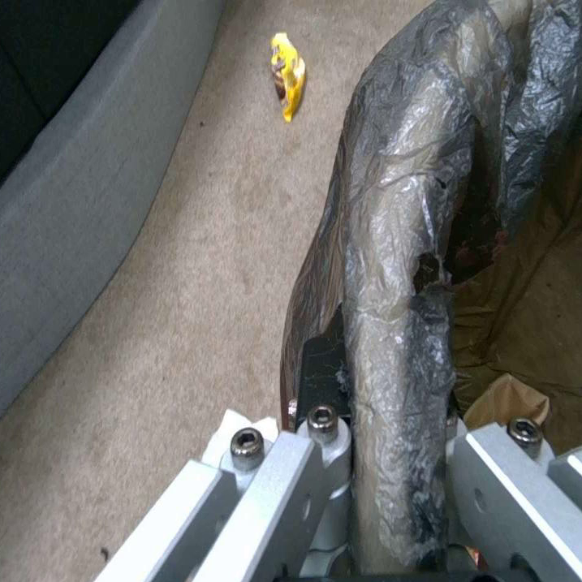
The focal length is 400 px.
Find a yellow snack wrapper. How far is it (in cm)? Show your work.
Position in the image: (287, 66)
Edge pixels: (273, 79), (305, 72)
Size in pixels = sqrt((305 - 273)^2 + (79 - 72)^2) = 33 px
True size: about 6.7 cm
Distance = focal length * true size / size in pixels = 400 * 6.7 / 33 = 81.2 cm
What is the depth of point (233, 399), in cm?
53.0
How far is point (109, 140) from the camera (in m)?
0.58
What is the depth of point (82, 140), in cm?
53.8
